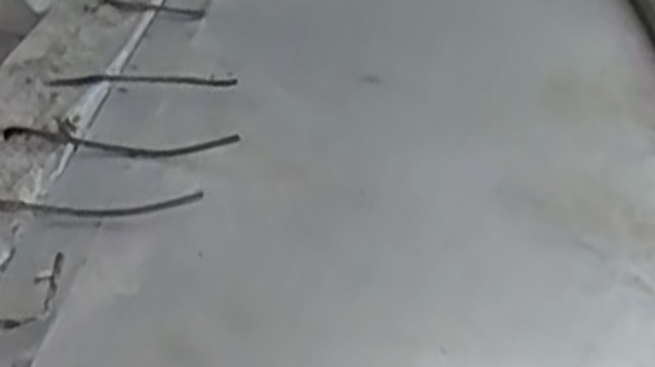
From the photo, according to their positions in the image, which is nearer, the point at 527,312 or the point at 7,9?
the point at 527,312

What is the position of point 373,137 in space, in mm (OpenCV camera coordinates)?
(41, -41, 946)

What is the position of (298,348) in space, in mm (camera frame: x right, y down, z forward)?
(-20, 110, 722)

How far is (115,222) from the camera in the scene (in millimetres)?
847

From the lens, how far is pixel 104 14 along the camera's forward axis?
1.185 metres

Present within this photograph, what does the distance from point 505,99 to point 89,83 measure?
479 mm

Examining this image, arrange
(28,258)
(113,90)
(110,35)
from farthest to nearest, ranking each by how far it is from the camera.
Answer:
(110,35) → (113,90) → (28,258)

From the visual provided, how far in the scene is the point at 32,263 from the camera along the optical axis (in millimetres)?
811

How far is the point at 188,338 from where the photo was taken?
724 mm

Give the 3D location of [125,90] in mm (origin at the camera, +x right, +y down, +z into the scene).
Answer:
(-201, -92, 1040)

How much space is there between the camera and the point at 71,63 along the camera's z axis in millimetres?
1081

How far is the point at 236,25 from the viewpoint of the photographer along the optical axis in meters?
1.216

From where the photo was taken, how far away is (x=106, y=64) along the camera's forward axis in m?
1.097

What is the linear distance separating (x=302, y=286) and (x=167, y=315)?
0.323 ft

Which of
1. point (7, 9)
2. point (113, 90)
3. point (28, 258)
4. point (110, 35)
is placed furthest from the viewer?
point (7, 9)

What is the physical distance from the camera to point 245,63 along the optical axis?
1.124 meters

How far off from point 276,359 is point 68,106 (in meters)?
0.399

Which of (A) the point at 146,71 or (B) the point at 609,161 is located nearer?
(B) the point at 609,161

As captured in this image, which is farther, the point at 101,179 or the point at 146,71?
the point at 146,71

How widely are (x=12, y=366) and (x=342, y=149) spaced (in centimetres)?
34.4

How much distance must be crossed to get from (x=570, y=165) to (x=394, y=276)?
304 mm

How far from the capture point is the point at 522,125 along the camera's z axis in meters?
1.128

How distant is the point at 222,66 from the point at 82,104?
16.9 centimetres
